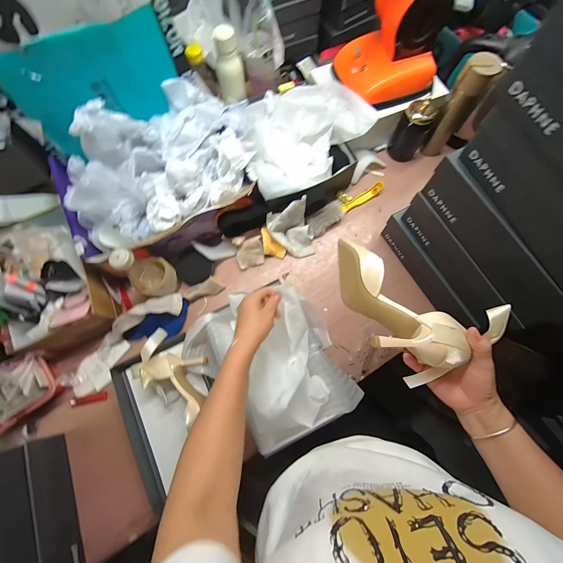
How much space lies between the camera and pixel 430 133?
0.723 metres

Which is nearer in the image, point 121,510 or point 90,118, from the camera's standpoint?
point 90,118

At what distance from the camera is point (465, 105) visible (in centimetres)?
64.6

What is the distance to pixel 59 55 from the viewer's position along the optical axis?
0.485 m

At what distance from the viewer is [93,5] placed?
44.4 cm

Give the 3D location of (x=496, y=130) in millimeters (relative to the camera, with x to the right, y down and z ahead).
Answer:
(284, -198, 358)

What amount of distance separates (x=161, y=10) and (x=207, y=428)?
705 mm

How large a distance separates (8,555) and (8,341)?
0.357 meters

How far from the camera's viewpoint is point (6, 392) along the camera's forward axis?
1.795 feet

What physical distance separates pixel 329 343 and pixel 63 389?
0.623 m

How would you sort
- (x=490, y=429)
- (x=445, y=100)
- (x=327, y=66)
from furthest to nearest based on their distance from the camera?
(x=327, y=66) → (x=445, y=100) → (x=490, y=429)

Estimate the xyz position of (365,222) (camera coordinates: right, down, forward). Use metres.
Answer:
(0.224, -0.157, 0.724)

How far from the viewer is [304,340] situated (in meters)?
0.525

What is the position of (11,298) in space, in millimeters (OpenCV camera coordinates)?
(-556, 36, 559)

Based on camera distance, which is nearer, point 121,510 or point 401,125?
point 121,510

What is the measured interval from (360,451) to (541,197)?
1.309ft

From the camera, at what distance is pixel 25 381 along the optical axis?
550mm

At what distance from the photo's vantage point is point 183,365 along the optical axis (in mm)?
588

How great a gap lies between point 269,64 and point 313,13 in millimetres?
223

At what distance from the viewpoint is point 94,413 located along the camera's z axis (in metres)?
0.628

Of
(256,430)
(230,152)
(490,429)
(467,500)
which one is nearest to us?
(467,500)

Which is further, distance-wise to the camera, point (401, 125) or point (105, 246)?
point (401, 125)

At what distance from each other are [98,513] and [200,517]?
0.480 m
